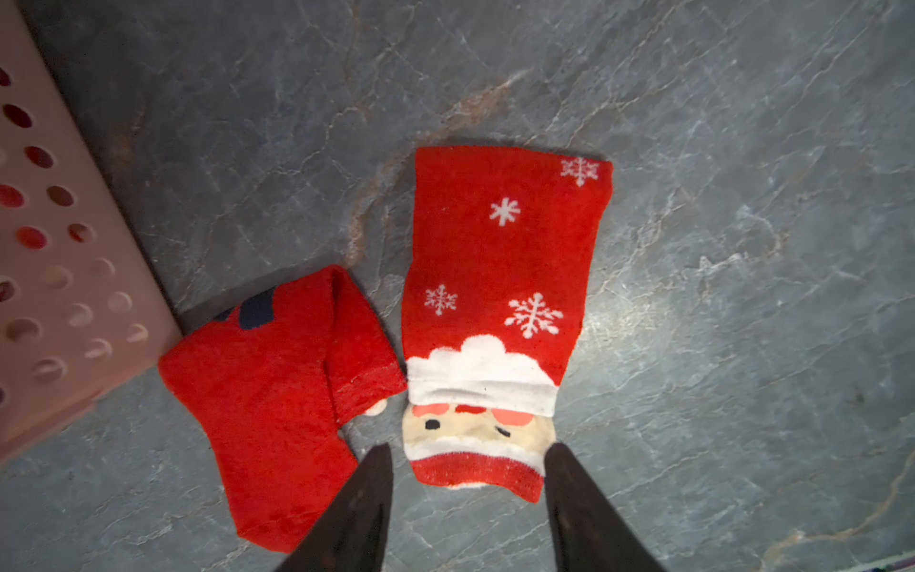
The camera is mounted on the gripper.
Q: Ignoring horizontal offset, is the red sock near (290, 364) down or up from the snowflake sock near (510, 207) in the frame?
A: Down.
Q: Pretend the robot grabs the red sock near (290, 364) and brings it to the snowflake sock near (510, 207). Does the gripper carry it left or right in the frame?
A: Right.
Q: Picture the gripper moving 5 centimetres forward the way it points: would its fingertips end up short of the snowflake sock near (510, 207)?
A: Yes.
Q: Determine whether a 2.5 centimetres forward translation of the gripper moves the fingertips beyond the point level with the red sock near (290, 364).
A: No.
